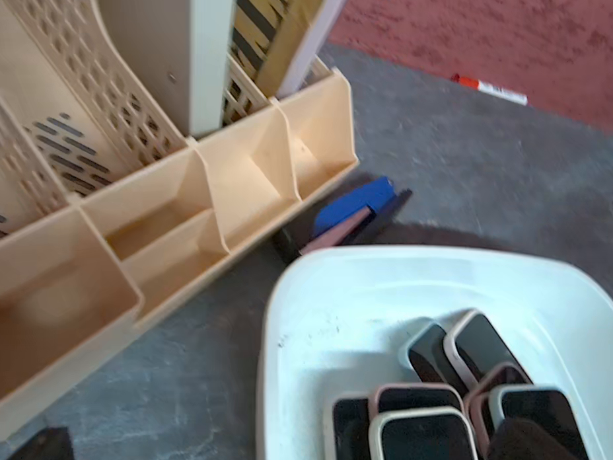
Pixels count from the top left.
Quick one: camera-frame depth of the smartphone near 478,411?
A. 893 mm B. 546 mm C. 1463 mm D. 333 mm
D

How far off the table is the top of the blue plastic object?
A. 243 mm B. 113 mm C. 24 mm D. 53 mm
C

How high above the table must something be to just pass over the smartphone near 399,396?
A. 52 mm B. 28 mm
A

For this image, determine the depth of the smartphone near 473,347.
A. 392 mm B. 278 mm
A

